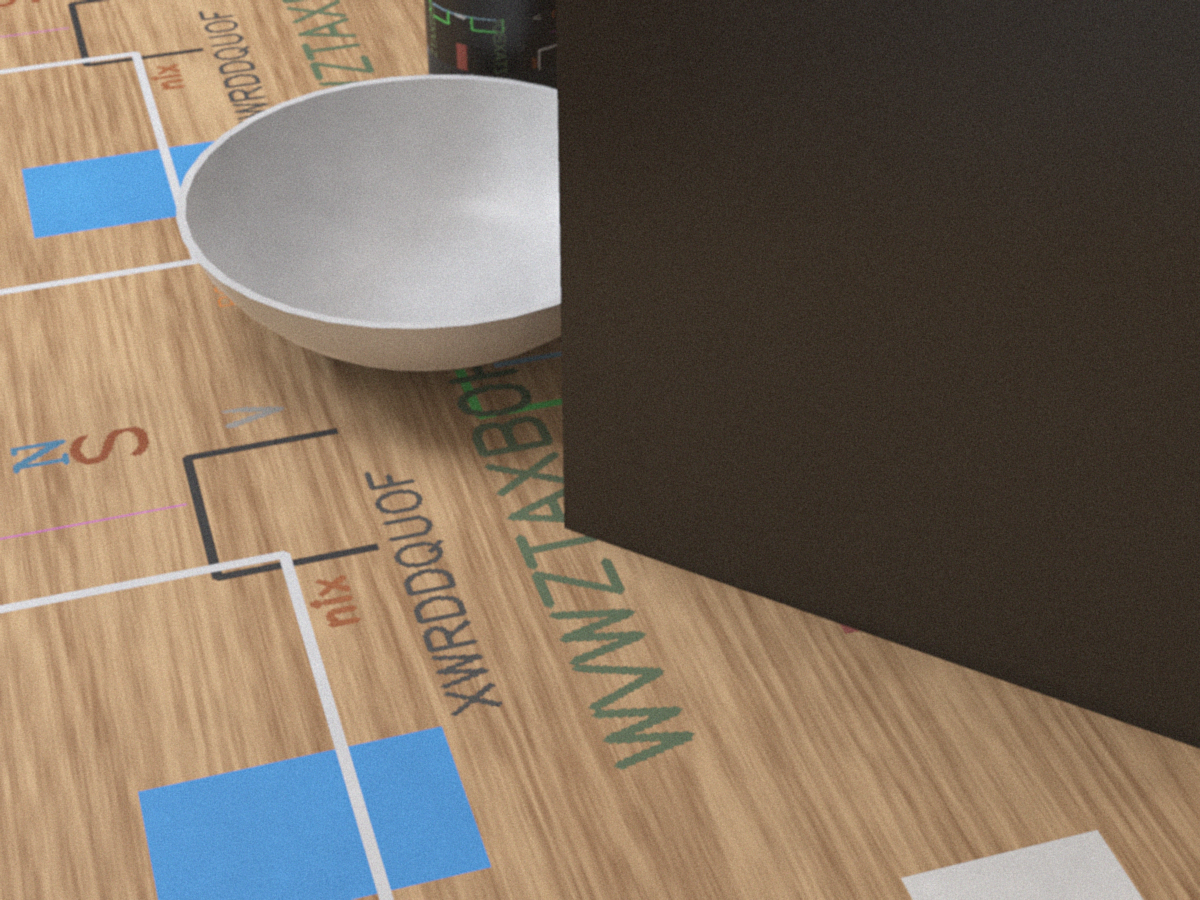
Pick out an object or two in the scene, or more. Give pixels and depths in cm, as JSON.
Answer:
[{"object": "bowl", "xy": [389, 220], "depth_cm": 78.3}]

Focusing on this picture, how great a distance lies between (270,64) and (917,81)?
1.468ft

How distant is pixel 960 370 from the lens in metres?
0.55

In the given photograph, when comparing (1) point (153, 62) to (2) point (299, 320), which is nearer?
(2) point (299, 320)

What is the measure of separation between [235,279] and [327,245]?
0.185 ft

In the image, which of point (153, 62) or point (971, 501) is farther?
point (153, 62)

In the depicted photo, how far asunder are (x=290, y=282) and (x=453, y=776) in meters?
0.24

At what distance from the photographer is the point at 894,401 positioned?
1.851ft

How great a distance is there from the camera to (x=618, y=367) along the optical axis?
606 millimetres

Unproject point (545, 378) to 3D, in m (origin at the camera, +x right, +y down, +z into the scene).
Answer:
(-0.018, -0.024, 0.715)

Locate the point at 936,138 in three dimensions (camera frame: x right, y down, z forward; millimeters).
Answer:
(81, -75, 515)

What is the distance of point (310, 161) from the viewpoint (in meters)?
0.78

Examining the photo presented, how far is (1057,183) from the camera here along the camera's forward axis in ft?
1.66

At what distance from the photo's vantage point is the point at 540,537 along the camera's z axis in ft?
2.13

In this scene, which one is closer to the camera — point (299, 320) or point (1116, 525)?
point (1116, 525)

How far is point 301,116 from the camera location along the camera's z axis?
776 mm

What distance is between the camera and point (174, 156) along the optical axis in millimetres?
834

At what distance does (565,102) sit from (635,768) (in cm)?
17.7
